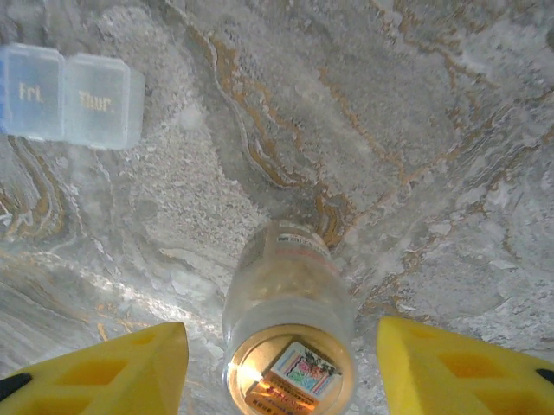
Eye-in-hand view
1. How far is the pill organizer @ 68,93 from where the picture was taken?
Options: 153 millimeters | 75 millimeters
153 millimeters
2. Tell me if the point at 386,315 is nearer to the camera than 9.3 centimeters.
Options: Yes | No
No
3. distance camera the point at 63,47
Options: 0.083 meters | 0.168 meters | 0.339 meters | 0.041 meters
0.168 meters
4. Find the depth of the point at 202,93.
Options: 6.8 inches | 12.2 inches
6.8 inches
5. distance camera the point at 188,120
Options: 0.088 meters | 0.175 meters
0.175 meters
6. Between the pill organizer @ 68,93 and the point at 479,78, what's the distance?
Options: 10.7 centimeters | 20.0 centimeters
20.0 centimeters
